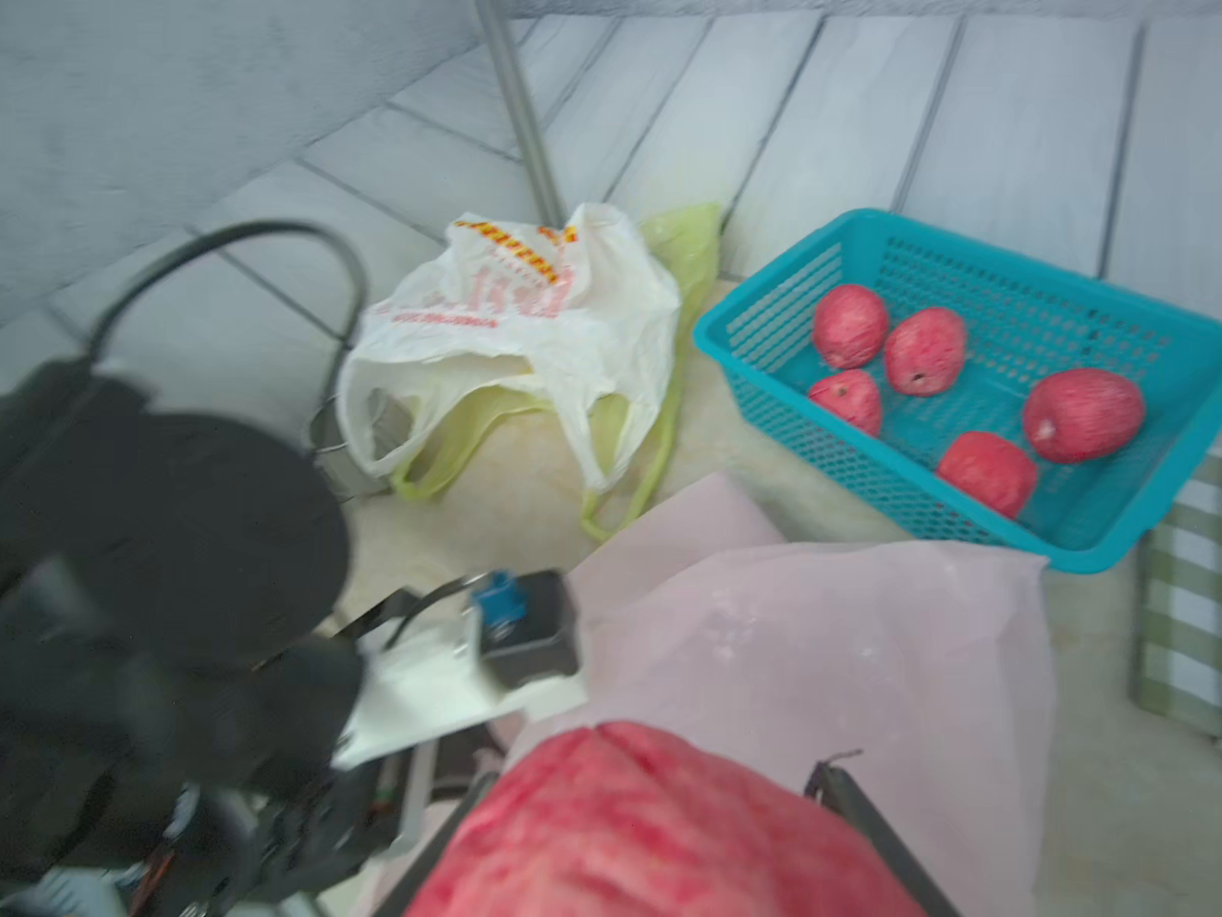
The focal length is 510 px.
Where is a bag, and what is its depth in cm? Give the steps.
Pixel: (535, 319)
Endpoints: (354, 348), (673, 349)
Span in the image = sqrt((673 - 354)^2 + (349 - 348)^2) = 319 px
Physical span: about 28.5 cm
Depth = focal length * physical span / span in the image = 510 * 28.5 / 319 = 45.6 cm
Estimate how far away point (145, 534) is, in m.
0.102
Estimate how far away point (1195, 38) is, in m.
0.376
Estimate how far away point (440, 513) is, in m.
0.505
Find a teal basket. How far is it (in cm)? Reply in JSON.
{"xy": [1050, 319], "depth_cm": 43.9}
